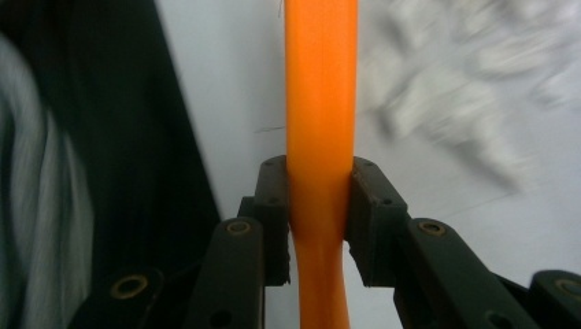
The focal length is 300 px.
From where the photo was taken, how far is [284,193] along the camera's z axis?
8.3 cm

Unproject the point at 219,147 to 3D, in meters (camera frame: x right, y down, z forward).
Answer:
(-0.049, -0.012, 0.208)

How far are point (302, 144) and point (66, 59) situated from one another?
25.1 centimetres

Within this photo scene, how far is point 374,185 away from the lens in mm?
85

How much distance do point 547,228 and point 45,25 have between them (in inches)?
15.53

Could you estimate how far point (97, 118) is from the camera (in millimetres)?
231

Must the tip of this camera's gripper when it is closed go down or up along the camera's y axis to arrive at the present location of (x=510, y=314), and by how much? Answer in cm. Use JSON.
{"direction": "down", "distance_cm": 1.7}

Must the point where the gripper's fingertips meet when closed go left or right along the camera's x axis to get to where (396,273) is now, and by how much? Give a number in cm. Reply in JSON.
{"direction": "right", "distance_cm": 1.9}

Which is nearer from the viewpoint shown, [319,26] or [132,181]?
[319,26]

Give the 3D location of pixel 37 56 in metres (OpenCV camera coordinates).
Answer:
(-0.207, -0.088, 0.243)

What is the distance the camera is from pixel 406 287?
7.1 cm

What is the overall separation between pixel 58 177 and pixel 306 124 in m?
0.24

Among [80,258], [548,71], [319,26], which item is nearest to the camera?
[319,26]

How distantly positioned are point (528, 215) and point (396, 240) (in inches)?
6.25

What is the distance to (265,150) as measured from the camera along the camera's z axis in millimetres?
204

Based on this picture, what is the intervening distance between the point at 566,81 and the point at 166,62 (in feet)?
0.88

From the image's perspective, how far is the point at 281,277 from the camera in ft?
0.26

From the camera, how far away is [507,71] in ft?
0.62

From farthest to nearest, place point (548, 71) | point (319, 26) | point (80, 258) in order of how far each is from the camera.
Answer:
1. point (80, 258)
2. point (548, 71)
3. point (319, 26)

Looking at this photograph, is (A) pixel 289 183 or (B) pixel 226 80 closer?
(A) pixel 289 183

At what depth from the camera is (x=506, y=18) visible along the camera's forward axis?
19.1 cm

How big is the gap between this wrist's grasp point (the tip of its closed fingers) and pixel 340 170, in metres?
0.02

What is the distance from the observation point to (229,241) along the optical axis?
67mm

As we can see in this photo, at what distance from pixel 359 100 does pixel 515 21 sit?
111mm

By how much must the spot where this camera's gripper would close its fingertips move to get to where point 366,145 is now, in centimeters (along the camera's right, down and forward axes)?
(4.1, -1.8, 8.3)

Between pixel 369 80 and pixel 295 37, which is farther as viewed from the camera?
pixel 369 80

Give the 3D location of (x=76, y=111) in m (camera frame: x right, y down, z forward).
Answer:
(-0.170, -0.042, 0.235)
